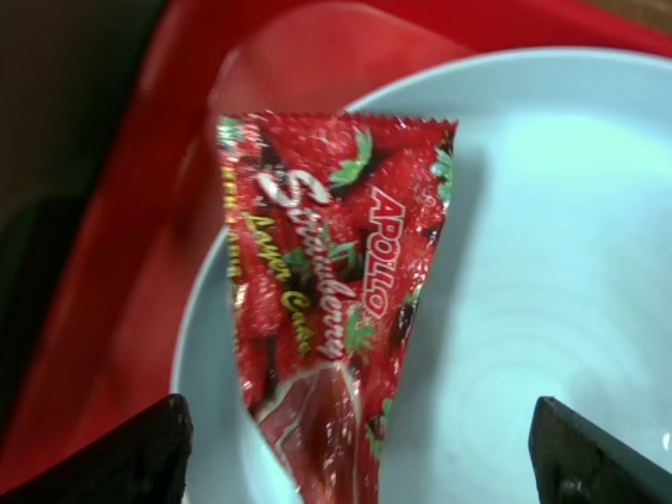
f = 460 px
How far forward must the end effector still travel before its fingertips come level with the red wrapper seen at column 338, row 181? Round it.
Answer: 0.04 m
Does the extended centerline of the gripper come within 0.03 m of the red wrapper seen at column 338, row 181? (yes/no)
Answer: No
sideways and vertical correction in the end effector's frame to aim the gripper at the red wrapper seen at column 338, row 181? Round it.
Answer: Left by 0.01 m; up by 0.04 m
